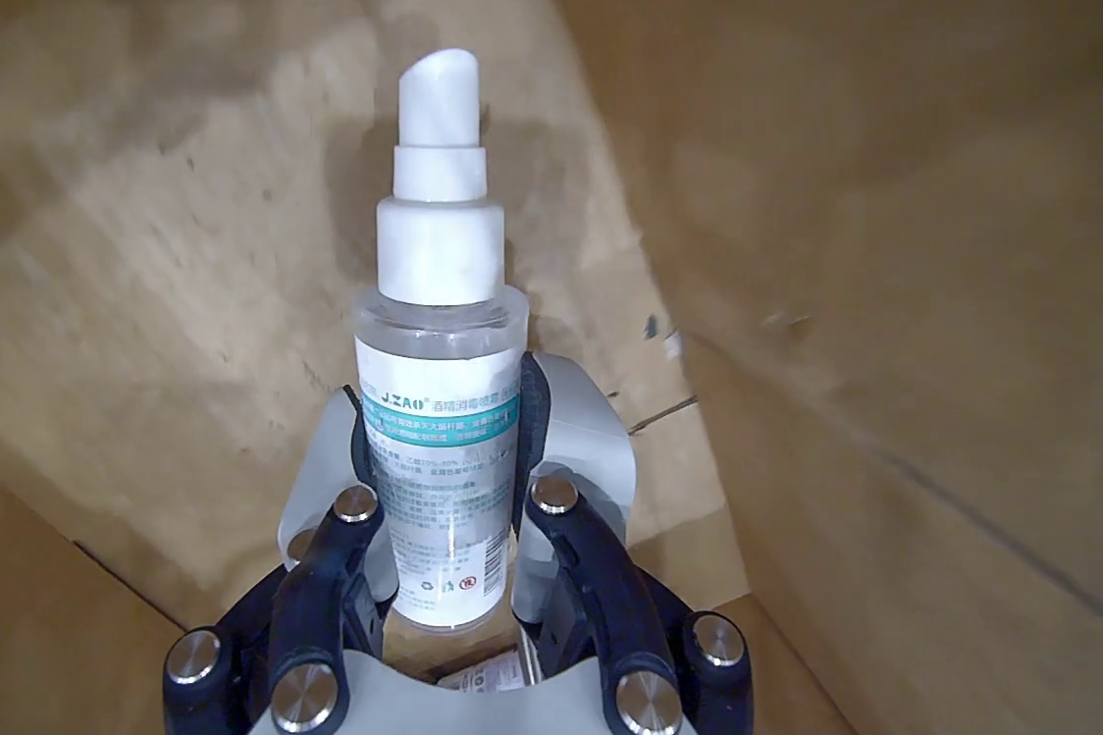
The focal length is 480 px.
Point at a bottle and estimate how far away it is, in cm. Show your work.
Pixel: (441, 331)
Opposite edges: (356, 340), (525, 340)
Size in the image = 525 - 356 = 169 px
Real size: about 3.4 cm
Depth = focal length * real size / size in the image = 480 * 3.4 / 169 = 9.7 cm
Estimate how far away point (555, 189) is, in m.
0.131
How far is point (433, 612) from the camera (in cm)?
12.1
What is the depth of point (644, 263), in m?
0.143
